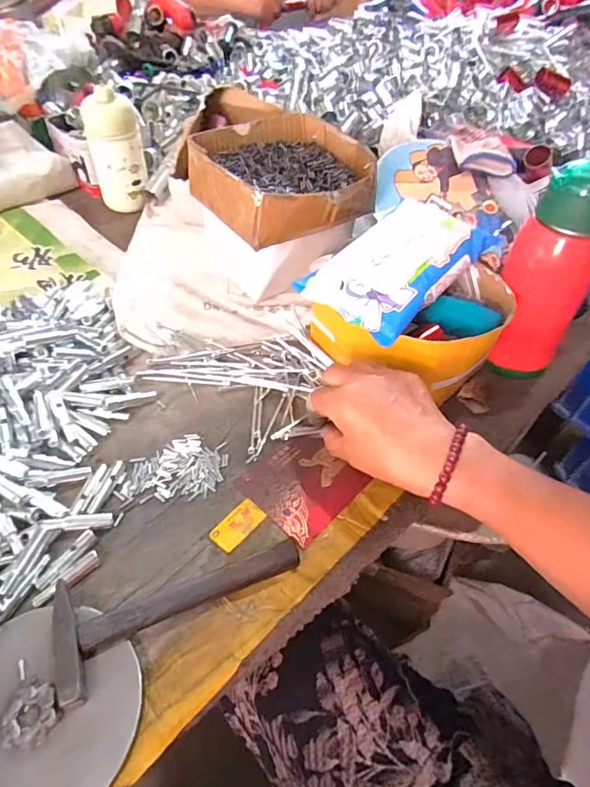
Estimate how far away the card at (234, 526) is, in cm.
38.6
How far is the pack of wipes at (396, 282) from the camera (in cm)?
43.1
